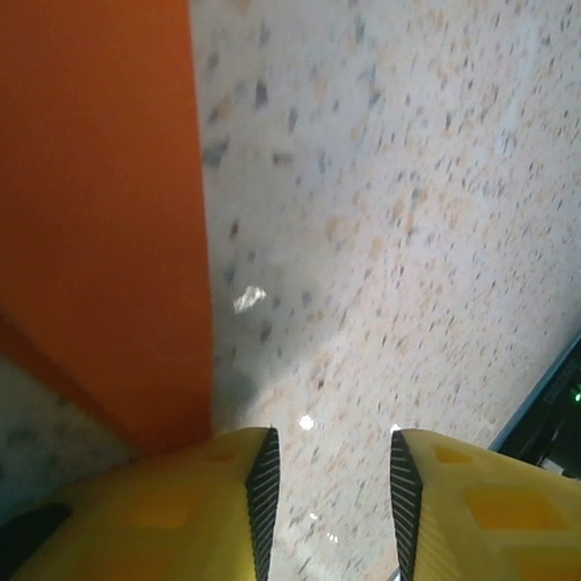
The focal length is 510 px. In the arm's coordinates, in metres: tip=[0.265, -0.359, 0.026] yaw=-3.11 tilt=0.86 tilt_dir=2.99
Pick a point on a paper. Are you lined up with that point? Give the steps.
Paper: at (50, 186)
Going straight down, the gripper lands at: (278, 410)
Gap right in the picture ≈ -0.026 m
Gap up in the picture ≈ 0.059 m
Picture right, in the arm's axes = (cos(yaw), sin(yaw)) = (cos(-3.11), sin(-3.11)) = (-1.000, -0.032)
Picture up, in the arm's axes = (-sin(yaw), cos(yaw)) = (0.032, -1.000)
Move = gap right × picture right + gap up × picture up = -0.026 × (-1.000, -0.032) + 0.059 × (0.032, -1.000) = (0.028, -0.058) m
Goal = tip + move = (0.265, -0.359) + (0.028, -0.058) = (0.293, -0.417) m
Length of the move = √(0.028² + (-0.058)²) = 0.064 m
Lined up (within 0.02 m)? 0.064 ≥ 0.02, so no
